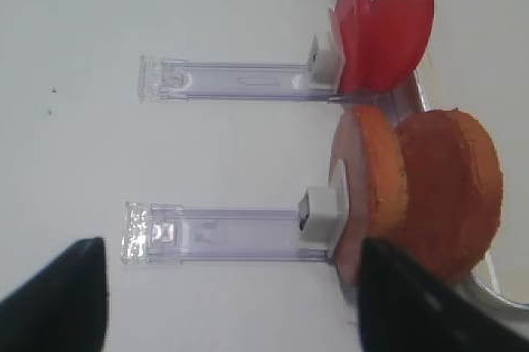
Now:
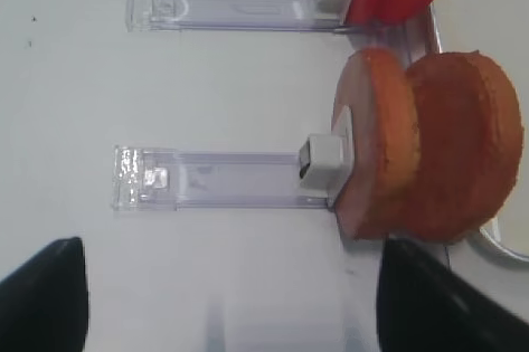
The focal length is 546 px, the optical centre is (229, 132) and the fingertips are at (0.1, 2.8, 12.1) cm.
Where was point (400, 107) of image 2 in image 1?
[388, 154]
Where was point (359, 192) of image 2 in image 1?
[355, 239]
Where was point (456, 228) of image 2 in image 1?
[449, 272]
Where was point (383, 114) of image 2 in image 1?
[372, 160]
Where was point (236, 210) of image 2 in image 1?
[239, 263]
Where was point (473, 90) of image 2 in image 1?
[454, 141]
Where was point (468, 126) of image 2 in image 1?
[451, 174]
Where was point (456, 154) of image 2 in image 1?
[443, 200]
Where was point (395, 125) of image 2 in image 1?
[383, 169]
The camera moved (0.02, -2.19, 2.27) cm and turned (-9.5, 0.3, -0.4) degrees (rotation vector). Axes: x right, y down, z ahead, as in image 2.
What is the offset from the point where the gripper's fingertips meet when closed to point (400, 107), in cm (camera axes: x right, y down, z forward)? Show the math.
Match in image 1: (388, 154)
Lens distortion: small
Without the rotation = (388, 154) rotated by (9.5, -0.3, 0.4) degrees = (386, 64)
Shift in y = 64 - 107 = -43 px
Pixels from centre = 64 - 132 = -68 px
Depth = (focal length · move down - pixels from centre · move ahead) / shift = (546 · (-2.19) - (-68) · 2.27) / (-43) = (-1195.74 - (-154.36)) / (-43) = -1041.38 / (-43) = 24.2 cm
Right of the camera = (x - centre x) · depth / focal length = (400 - 229) · 24.2 / 546 = 7.6 cm
Down from the camera = (y - centre y) · depth / focal length = (107 - 132) · 24.2 / 546 = -1.1 cm
From the fingertips = (right, down, depth) - fingertips = (7.6, -1.1, 24.2) - (0.1, 2.8, 12.1) = (7.5, -3.9, 12.1) cm
Is that point where the fingertips would close? no
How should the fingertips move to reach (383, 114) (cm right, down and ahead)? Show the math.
Match in image 1: (372, 160)
Lens distortion: small
Without the rotation = (372, 160) rotated by (9.5, -0.3, 0.4) degrees = (370, 70)
Shift in y = 70 - 114 = -44 px
Pixels from centre = 70 - 132 = -62 px
Depth = (focal length · move down - pixels from centre · move ahead) / shift = (546 · (-2.19) - (-62) · 2.27) / (-44) = (-1195.74 - (-140.74)) / (-44) = -1055 / (-44) = 24.0 cm
Right of the camera = (x - centre x) · depth / focal length = (383 - 229) · 24.0 / 546 = 6.8 cm
Down from the camera = (y - centre y) · depth / focal length = (114 - 132) · 24.0 / 546 = -0.8 cm
From the fingertips = (right, down, depth) - fingertips = (6.8, -0.8, 24.0) - (0.1, 2.8, 12.1) = (6.7, -3.6, 11.9) cm
Is that point where the fingertips would close? no
